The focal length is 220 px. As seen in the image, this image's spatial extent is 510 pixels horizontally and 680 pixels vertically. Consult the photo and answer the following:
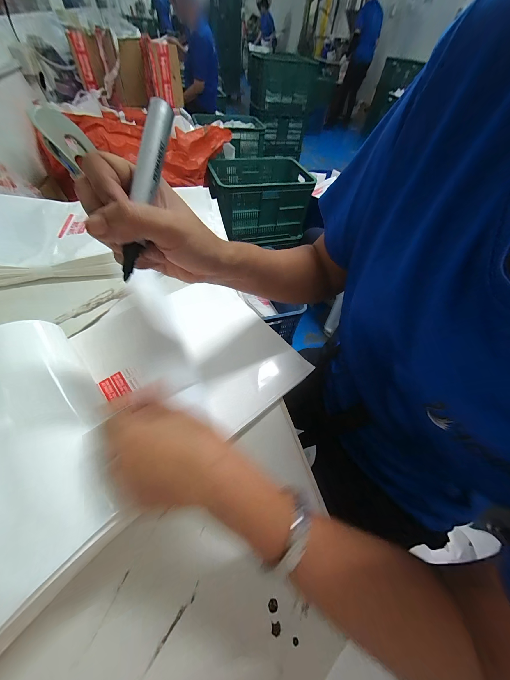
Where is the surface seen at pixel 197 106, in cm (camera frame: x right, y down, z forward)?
(-49.1, -198.3, 190.2)

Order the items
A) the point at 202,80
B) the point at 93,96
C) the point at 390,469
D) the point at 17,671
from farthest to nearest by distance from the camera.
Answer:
the point at 202,80 > the point at 93,96 > the point at 390,469 > the point at 17,671

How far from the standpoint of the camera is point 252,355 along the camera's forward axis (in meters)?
0.351

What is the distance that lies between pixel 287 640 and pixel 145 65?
1.901 metres

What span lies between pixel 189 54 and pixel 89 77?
109.5cm

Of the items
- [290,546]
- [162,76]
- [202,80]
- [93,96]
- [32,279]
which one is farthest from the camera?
[202,80]

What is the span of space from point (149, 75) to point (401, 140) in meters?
1.603

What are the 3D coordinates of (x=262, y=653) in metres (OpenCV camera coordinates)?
(0.006, 0.262, 0.187)

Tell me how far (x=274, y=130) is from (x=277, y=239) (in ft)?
5.161

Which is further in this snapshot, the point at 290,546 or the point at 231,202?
the point at 231,202

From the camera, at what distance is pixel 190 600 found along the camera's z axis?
0.203m

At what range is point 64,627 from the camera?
0.185 m

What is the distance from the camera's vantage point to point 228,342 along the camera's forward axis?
1.171 ft

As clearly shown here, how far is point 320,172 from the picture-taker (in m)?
1.576

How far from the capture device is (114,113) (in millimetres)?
1007

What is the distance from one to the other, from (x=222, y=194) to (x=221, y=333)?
3.153ft

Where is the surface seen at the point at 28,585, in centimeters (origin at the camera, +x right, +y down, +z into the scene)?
(-14.5, 15.7, 14.3)

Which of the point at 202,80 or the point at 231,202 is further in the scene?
the point at 202,80

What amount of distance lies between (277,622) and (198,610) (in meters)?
0.071

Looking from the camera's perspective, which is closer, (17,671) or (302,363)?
(17,671)

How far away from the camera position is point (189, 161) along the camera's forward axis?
43.59 inches

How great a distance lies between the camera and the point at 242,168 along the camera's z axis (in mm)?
1279

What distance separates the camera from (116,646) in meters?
0.184
